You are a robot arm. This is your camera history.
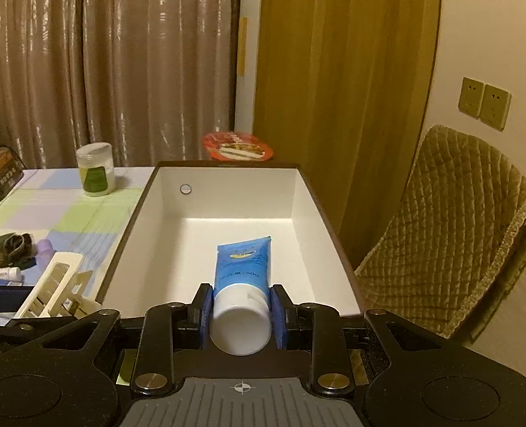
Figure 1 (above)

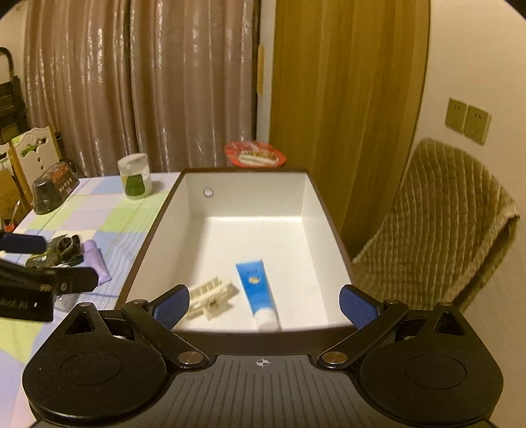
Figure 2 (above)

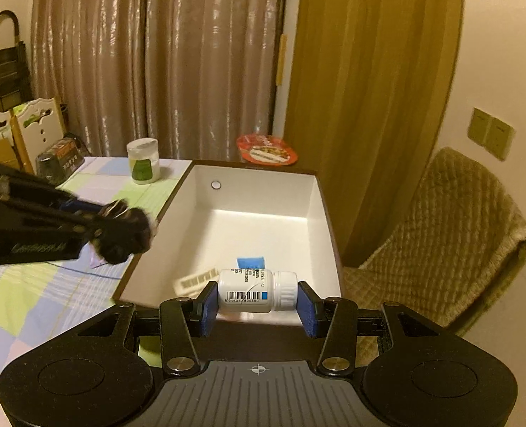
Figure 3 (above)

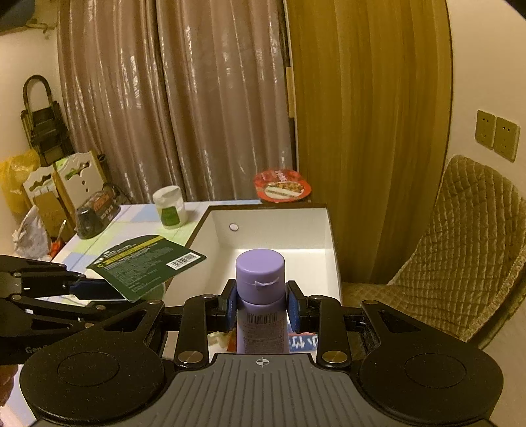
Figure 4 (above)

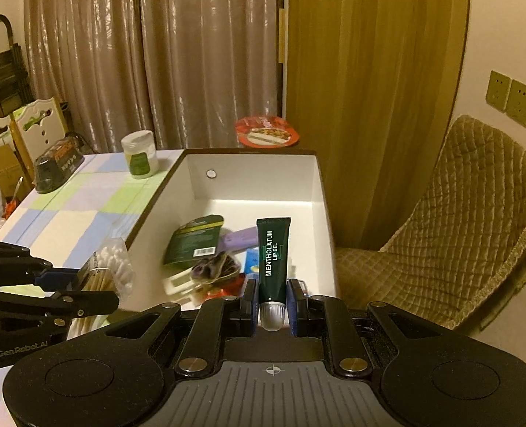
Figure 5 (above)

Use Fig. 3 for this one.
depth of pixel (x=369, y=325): 0.08 m.
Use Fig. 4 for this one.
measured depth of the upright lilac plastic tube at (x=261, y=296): 0.11 m.
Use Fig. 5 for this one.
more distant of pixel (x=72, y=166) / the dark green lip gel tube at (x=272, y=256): Pixel (x=72, y=166).
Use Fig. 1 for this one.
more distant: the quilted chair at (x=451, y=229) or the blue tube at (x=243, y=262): The quilted chair.
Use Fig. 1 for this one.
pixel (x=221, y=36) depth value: 1.31 m.
